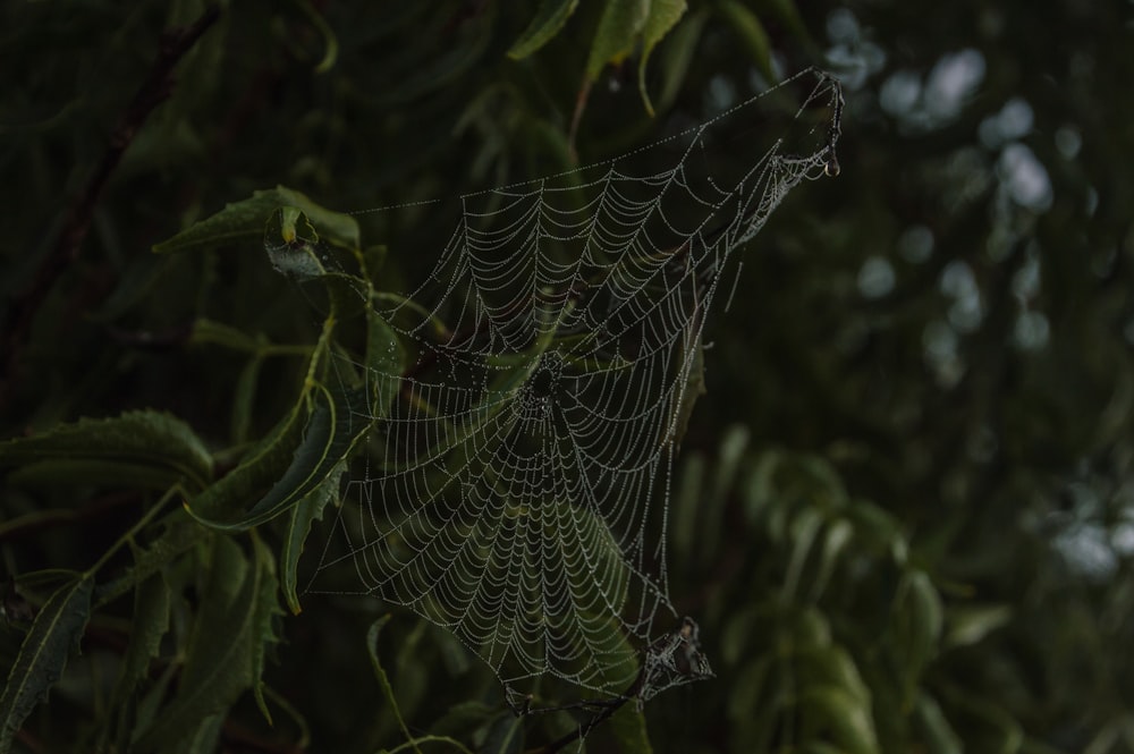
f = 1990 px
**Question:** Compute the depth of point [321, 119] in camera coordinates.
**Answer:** 80.3 cm

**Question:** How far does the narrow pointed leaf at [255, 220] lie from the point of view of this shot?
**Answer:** 59.1 cm

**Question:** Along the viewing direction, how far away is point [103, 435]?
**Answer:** 60.1 cm

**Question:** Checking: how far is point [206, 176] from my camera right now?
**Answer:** 78.8 cm

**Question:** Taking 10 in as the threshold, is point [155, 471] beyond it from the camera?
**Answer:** Yes

